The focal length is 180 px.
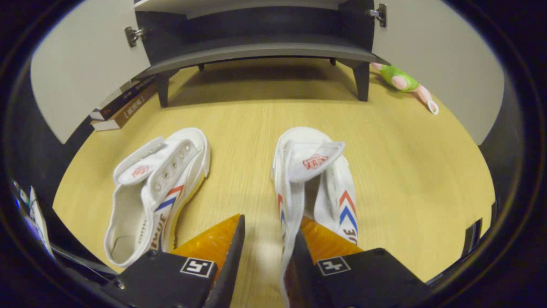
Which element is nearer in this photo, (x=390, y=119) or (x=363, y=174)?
(x=363, y=174)

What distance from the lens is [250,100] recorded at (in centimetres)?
33.4

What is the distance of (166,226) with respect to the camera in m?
0.134

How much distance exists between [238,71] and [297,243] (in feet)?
1.648

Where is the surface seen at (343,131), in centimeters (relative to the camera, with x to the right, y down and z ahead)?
(11.5, -4.0, 26.1)

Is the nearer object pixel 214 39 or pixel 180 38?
pixel 180 38

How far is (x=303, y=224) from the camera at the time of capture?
0.128m

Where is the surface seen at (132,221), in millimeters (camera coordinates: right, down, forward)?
(-153, 87, 125)

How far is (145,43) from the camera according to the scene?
8.01 inches

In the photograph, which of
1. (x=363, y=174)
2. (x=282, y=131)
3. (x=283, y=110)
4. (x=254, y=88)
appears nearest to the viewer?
(x=363, y=174)

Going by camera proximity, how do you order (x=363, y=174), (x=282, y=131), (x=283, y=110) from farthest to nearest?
(x=283, y=110)
(x=282, y=131)
(x=363, y=174)

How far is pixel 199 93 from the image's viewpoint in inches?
14.78

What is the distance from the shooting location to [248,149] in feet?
0.805

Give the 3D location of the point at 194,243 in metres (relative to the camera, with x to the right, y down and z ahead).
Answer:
(-0.052, 0.070, 0.093)

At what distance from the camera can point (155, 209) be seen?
0.120 m

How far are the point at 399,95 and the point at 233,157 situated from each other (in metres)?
0.459

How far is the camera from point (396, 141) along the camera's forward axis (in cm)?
24.0

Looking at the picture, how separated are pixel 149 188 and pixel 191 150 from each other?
0.261 feet

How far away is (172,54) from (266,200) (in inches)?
16.54

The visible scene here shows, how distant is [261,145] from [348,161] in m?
0.128

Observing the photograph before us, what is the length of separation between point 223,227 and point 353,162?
18.6 centimetres

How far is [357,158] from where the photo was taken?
22.5 centimetres
